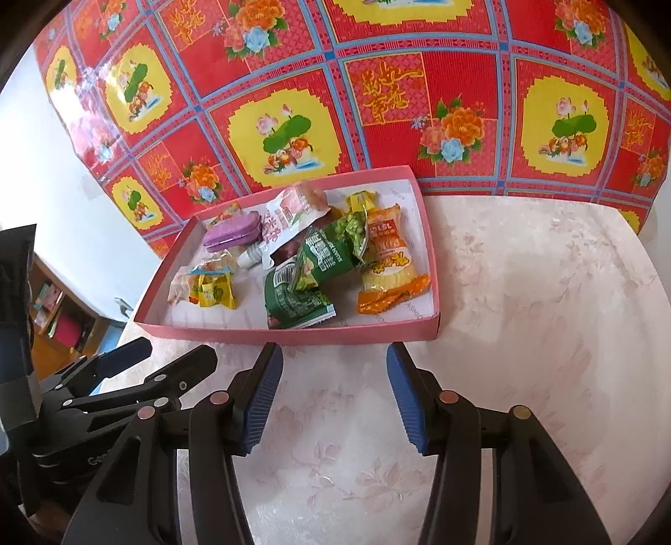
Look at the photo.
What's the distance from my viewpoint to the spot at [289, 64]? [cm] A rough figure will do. 16 cm.
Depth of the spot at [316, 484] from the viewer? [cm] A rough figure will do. 12 cm.
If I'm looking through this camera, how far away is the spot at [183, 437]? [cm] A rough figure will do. 6 cm.
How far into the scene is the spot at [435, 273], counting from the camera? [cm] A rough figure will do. 14 cm.
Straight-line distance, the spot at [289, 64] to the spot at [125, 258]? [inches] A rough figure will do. 26 in.
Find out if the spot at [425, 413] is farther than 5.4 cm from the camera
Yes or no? Yes.
